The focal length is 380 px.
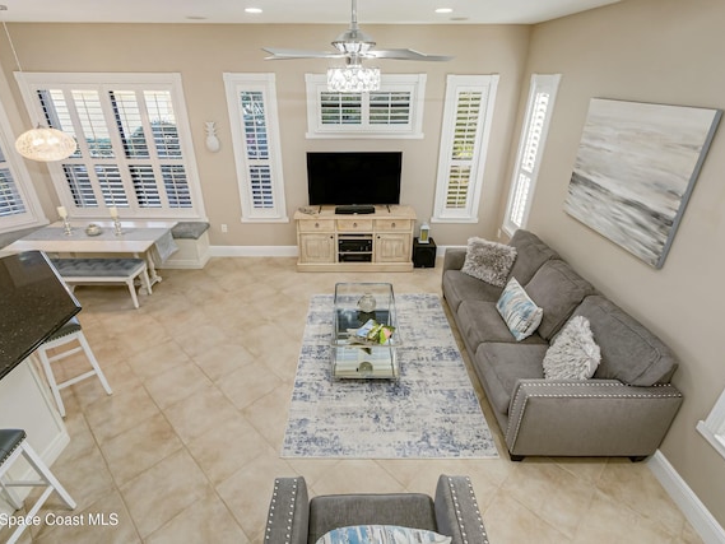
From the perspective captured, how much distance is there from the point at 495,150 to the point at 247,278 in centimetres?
365

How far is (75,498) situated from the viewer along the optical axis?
7.74 ft

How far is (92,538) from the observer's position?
2157 millimetres

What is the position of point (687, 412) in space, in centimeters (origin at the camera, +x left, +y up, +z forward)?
(-199, -86, 237)

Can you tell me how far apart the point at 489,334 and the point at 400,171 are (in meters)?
2.58

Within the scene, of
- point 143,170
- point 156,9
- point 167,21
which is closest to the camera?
point 156,9

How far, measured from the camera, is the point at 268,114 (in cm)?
475

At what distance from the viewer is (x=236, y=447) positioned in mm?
2718

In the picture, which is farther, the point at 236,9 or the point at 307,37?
the point at 307,37

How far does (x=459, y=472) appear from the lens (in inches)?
101

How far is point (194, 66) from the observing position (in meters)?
4.49

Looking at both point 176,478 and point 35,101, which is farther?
point 35,101

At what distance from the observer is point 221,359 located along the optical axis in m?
3.57

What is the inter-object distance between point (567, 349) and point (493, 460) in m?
0.93

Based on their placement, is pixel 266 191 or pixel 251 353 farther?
pixel 266 191

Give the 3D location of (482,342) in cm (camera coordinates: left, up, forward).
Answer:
(-100, -59, 319)

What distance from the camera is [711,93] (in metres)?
2.25

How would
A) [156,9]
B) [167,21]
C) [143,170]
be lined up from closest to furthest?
[156,9] → [167,21] → [143,170]

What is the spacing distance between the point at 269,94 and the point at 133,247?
7.89 ft

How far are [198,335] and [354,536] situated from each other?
299 centimetres

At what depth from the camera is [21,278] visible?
2493 mm

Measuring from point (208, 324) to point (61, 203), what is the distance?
301 centimetres

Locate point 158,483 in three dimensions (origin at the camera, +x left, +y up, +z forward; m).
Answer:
(1.34, -1.39, 2.47)
